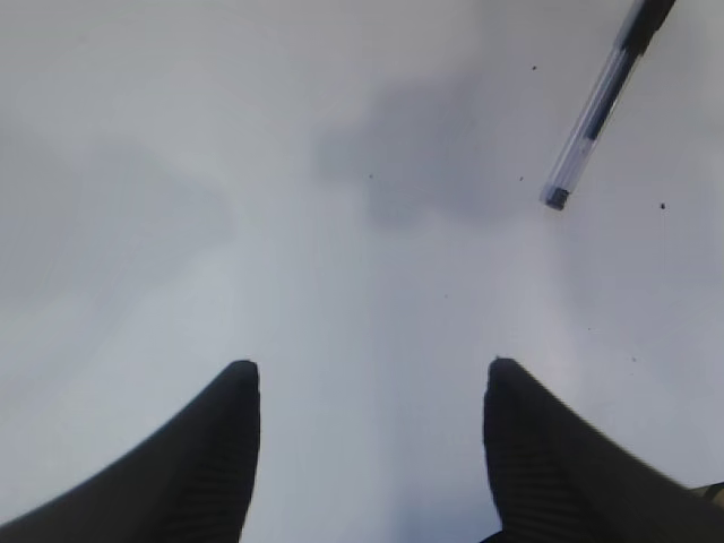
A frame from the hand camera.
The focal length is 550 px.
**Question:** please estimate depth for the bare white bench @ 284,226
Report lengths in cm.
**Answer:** about 25.7 centimeters

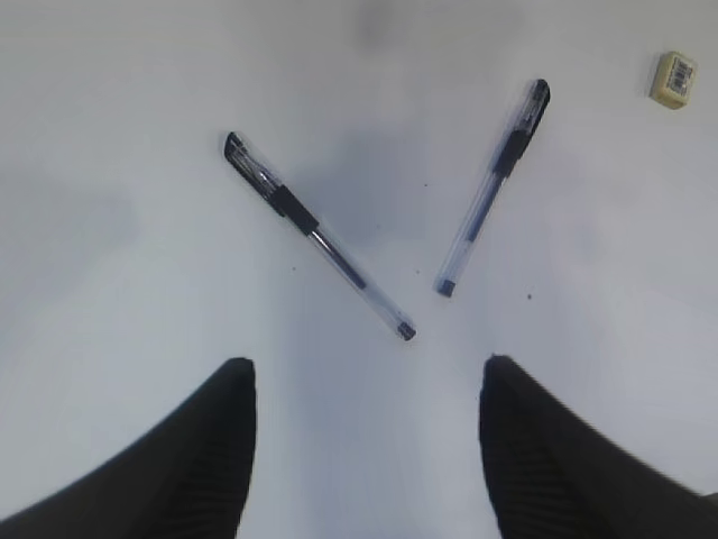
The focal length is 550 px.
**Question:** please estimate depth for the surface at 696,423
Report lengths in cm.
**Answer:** about 36.2 centimeters

